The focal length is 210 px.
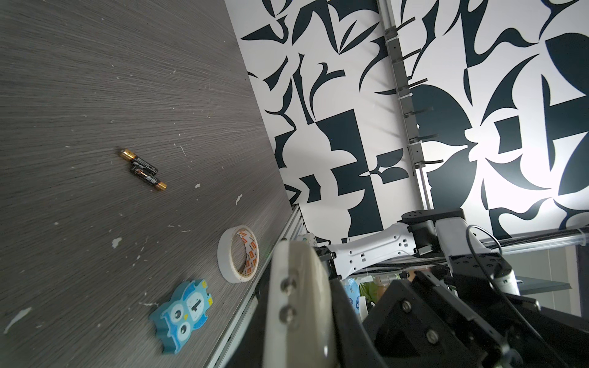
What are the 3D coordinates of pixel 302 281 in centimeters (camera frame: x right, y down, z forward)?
(0.0, 3.2, 6.6)

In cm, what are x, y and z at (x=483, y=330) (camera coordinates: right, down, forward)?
(11.8, 9.5, 13.4)

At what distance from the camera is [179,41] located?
0.382 m

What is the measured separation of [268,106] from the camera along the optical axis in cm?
72.8

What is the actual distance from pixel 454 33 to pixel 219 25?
2.130ft

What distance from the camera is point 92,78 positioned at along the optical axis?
0.755 ft

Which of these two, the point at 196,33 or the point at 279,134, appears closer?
the point at 196,33

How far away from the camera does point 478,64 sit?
0.585 metres

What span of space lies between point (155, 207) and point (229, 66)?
41.8 cm

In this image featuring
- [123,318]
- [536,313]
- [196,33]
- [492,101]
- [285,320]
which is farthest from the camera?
[492,101]

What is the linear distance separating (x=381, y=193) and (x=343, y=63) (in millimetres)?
420

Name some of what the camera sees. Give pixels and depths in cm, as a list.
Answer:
- blue owl tile (182, 314): 24.4 cm
- batteries (143, 170): 25.3 cm

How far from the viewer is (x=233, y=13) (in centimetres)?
67.9

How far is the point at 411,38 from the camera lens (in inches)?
23.66

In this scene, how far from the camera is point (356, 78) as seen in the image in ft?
2.144

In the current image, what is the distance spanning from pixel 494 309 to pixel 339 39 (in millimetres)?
681

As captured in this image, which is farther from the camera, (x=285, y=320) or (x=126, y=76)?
(x=126, y=76)

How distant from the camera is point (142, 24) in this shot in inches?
12.32
